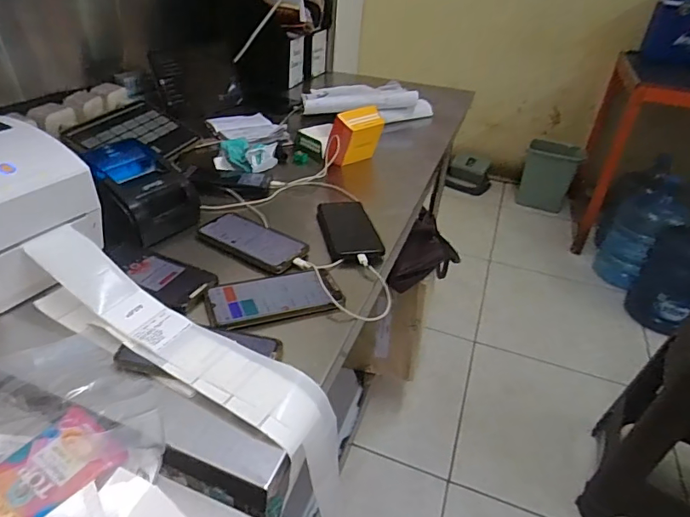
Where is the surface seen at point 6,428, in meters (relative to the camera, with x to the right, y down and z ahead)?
(-0.337, 0.169, 0.450)

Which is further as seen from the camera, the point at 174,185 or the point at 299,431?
the point at 174,185

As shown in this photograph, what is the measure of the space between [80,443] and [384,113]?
43.04 inches

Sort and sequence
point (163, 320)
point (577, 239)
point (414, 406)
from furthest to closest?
point (577, 239)
point (414, 406)
point (163, 320)

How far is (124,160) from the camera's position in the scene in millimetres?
732

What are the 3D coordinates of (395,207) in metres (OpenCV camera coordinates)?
(0.089, -0.093, 0.870)

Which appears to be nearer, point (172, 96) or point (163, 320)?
point (163, 320)

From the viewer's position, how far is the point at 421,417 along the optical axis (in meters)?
1.450

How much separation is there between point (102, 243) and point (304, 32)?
1052 mm

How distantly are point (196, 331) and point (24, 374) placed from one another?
0.597ft

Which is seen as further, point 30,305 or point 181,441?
point 30,305

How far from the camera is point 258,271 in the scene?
2.226ft

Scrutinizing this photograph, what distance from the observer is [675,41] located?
235.9cm

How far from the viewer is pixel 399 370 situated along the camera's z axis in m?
1.361

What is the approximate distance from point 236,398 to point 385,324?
0.844 meters

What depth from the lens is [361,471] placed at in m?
1.315

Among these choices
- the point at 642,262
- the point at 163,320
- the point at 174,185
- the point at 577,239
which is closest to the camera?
the point at 163,320

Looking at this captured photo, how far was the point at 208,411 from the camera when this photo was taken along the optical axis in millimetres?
465

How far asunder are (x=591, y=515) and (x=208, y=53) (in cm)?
174.0

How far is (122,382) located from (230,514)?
176mm

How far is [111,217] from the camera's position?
0.666 metres

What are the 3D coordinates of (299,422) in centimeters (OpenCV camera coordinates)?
(-4.6, 16.3, 47.2)

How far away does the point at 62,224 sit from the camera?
0.568 meters
